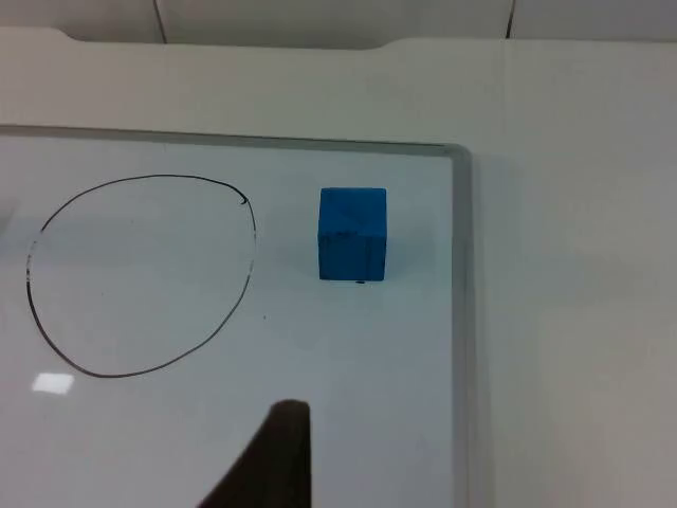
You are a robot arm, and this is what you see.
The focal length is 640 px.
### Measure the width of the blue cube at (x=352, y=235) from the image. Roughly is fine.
Roughly 5 cm.

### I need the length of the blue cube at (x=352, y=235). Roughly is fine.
7 cm end to end.

